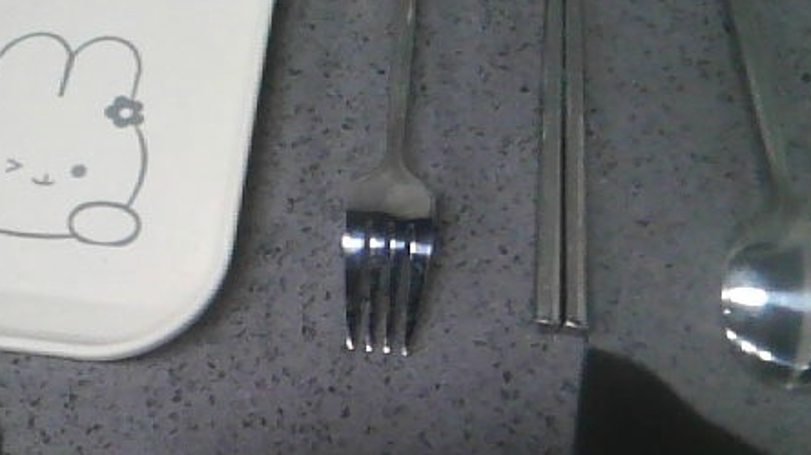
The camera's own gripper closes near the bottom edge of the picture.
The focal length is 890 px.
- How far left or right of the fingertips is the fork near <389, 233>? Roughly is fine.
- Right 3 centimeters
- Lateral offset, tool tip to the spoon near <795, 279>? Roughly is fine.
- Right 14 centimeters
- If the gripper moves 5.8 centimeters in the direction it points, is it still short of the spoon near <795, 279>, or not?
- Yes
